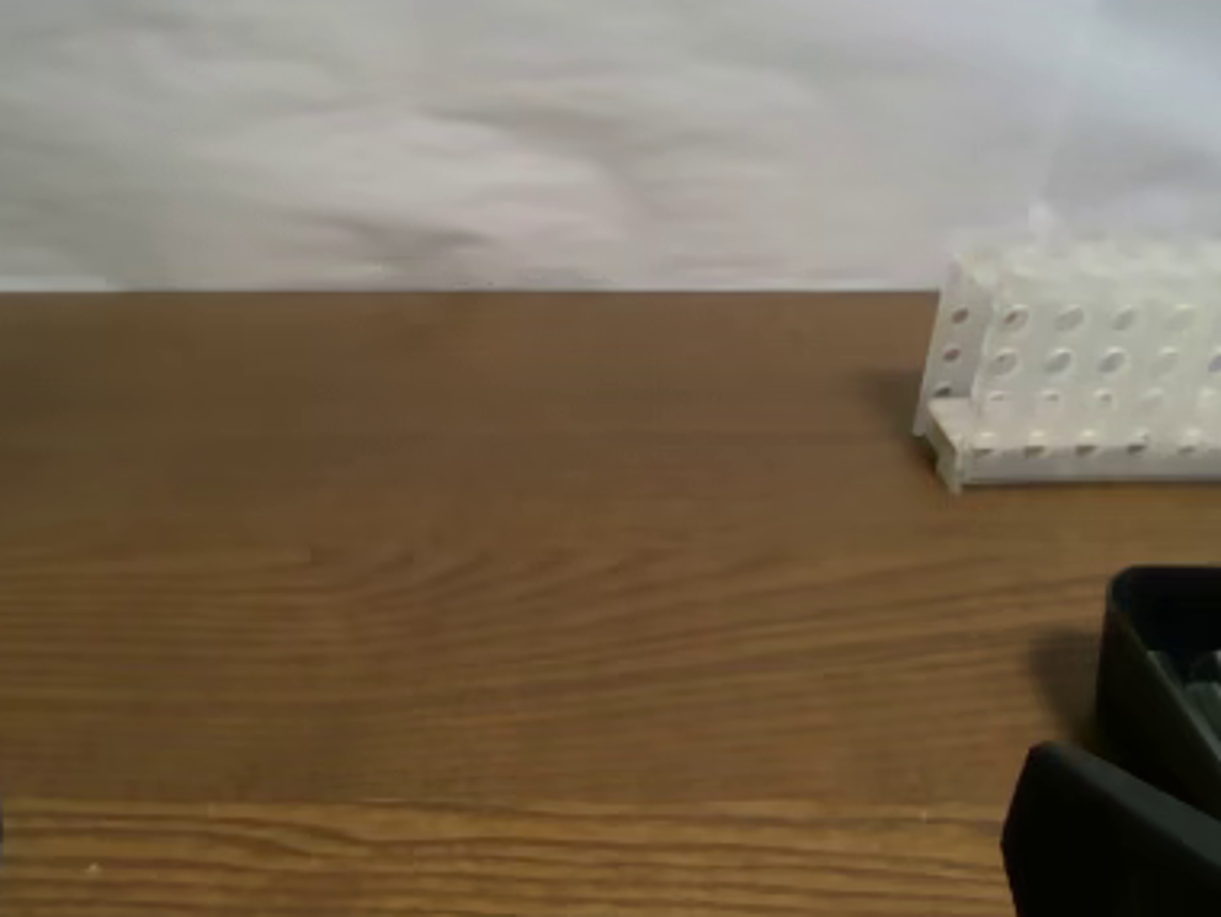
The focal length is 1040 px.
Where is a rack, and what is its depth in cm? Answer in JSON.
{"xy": [1171, 363], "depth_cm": 42.8}
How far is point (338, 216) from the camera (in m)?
0.632
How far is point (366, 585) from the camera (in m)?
0.401
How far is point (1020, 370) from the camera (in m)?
0.429
